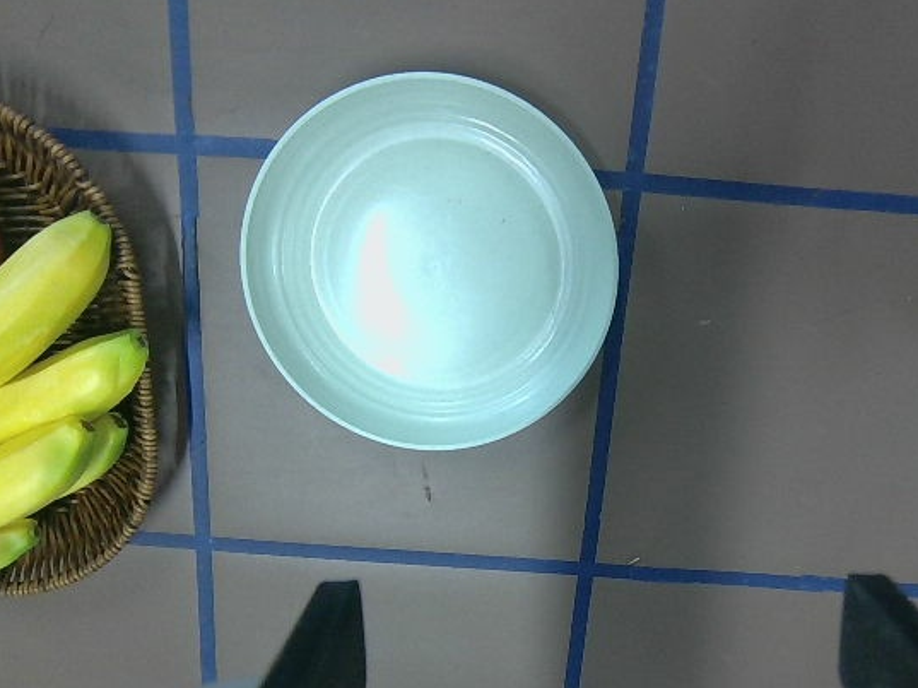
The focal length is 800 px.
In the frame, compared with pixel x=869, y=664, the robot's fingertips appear higher.
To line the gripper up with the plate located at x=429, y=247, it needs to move 0.080 meters left.
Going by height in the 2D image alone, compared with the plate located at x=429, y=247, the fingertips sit lower.
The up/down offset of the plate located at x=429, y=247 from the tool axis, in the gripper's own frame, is 0.062 meters up.
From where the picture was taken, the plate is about 0.437 meters away.
